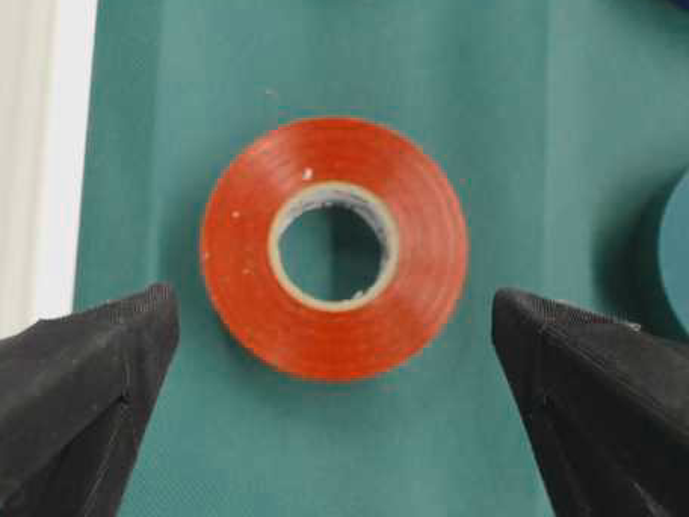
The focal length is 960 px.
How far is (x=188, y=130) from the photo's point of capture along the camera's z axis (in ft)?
0.943

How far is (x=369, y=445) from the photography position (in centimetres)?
27.6

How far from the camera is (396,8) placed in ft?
0.991

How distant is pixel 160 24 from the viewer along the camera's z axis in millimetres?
293

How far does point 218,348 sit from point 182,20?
101mm

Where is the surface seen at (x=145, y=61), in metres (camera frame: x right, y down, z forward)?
(-0.060, -0.060, 0.290)

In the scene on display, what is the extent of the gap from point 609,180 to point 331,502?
0.424 feet

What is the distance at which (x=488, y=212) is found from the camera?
0.293 meters

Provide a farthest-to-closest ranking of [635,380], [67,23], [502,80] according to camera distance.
[502,80], [67,23], [635,380]

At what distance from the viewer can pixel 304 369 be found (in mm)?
260

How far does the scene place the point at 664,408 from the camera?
100 millimetres

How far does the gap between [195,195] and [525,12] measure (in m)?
0.119

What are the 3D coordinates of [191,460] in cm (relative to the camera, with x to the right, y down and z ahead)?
(-4.3, 5.7, 27.0)

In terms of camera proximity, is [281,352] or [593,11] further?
[593,11]

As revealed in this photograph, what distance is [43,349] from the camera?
0.400ft

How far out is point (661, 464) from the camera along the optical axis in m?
0.098

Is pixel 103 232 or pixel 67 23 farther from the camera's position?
pixel 103 232

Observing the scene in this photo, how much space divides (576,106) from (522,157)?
0.081ft

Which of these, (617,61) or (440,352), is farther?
(617,61)

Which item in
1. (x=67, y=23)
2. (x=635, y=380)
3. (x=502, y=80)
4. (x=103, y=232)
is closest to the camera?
(x=635, y=380)

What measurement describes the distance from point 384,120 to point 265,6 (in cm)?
5.1

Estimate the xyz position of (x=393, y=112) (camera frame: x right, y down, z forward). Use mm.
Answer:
(15, -45, 296)

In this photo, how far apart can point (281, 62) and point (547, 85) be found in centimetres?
8.3
